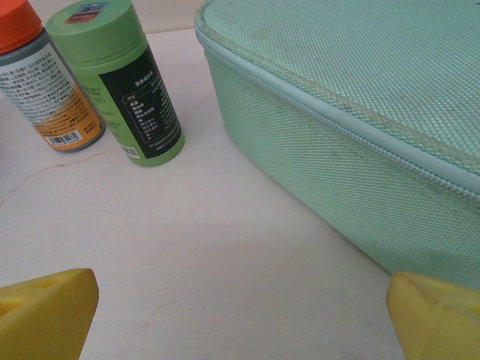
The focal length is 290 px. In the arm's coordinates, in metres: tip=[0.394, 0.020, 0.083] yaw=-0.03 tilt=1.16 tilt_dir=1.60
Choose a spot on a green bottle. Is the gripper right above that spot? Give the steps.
Green bottle: at (99, 37)
Where the gripper would land: (259, 334)
Offset right in the picture ~ -0.072 m
Offset up in the picture ~ 0.120 m
Picture right, in the arm's axes = (cos(yaw), sin(yaw)) = (cos(-0.03), sin(-0.03)) = (1.000, -0.030)
Picture up, in the arm's axes = (-sin(yaw), cos(yaw)) = (0.030, 1.000)
Move = offset right * picture right + offset up * picture up = -0.072 * (1.000, -0.030) + 0.120 * (0.030, 1.000) = (-0.068, 0.122) m
New position = tip + move = (0.394, 0.020) + (-0.068, 0.122) = (0.326, 0.142) m
Distance to move = sqrt((-0.068)**2 + 0.122**2) = 0.140 m
Lined up (within 0.02 m)? 0.140 >= 0.02, so no
